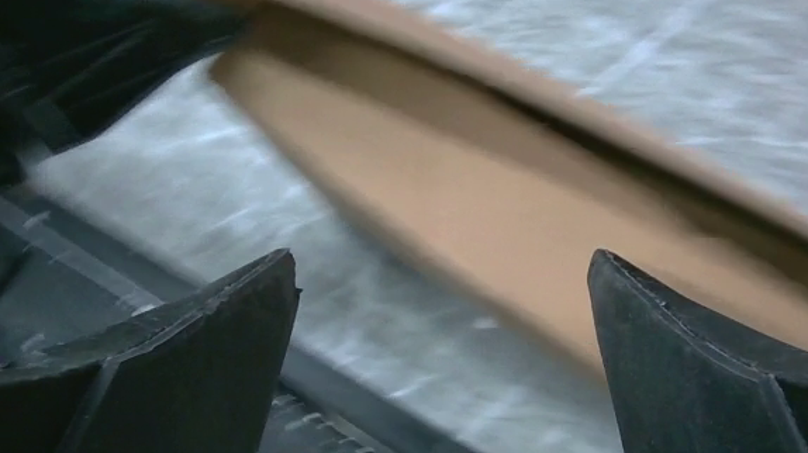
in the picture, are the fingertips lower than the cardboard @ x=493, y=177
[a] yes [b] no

[a]

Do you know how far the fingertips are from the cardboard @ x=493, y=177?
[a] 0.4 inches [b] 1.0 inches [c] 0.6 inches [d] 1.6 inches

[d]

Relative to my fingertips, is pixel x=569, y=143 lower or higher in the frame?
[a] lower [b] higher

[b]

